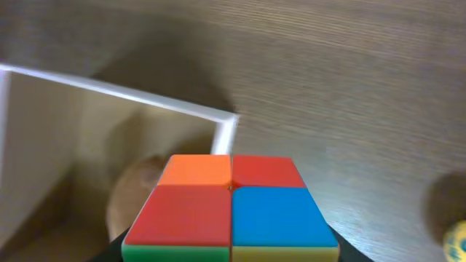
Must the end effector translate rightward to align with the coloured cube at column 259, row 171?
Yes.
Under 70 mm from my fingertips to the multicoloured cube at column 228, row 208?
Yes.
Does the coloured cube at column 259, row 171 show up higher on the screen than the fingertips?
Yes.
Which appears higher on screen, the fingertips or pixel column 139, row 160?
Pixel column 139, row 160.
